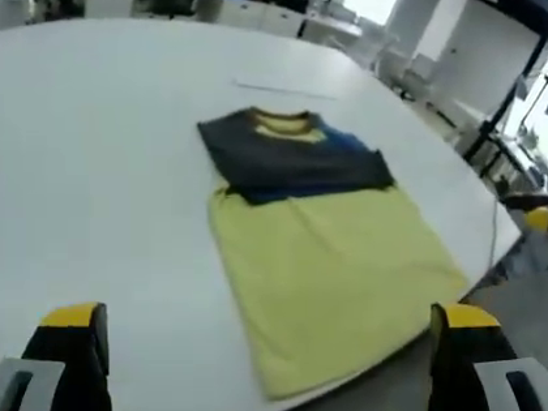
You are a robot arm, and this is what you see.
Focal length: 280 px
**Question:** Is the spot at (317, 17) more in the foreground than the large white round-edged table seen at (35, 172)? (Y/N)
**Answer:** N.

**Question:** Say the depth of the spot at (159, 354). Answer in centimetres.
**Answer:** Roughly 19.4 cm.

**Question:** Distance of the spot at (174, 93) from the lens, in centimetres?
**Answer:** Roughly 47.0 cm.

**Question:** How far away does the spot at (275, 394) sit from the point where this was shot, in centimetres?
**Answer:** Roughly 20.0 cm.

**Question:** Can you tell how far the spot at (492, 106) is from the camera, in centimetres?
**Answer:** Roughly 345.4 cm.

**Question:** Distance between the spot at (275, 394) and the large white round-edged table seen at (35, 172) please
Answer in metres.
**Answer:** Roughly 0.369 m.

